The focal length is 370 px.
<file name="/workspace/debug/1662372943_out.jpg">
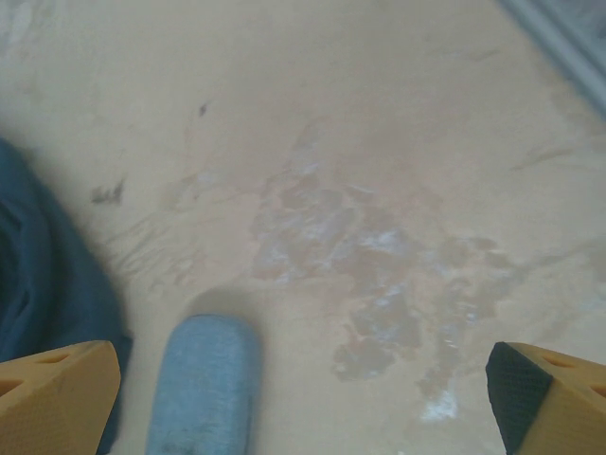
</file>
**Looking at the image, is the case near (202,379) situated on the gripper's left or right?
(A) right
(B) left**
B

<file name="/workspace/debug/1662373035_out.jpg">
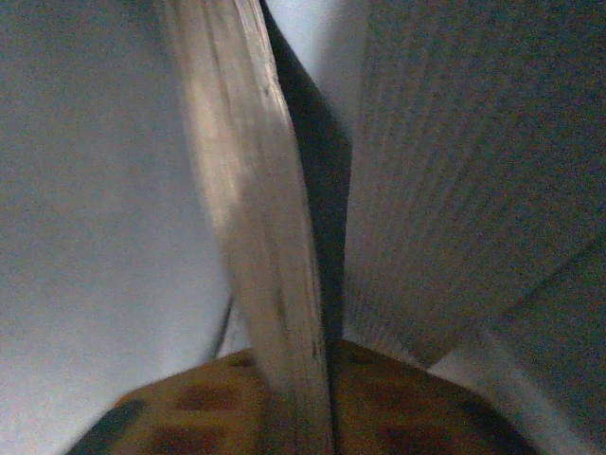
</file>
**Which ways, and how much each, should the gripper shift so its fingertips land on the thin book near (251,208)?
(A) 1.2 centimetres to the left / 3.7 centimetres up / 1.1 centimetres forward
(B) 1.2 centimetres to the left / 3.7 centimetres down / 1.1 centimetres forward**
A

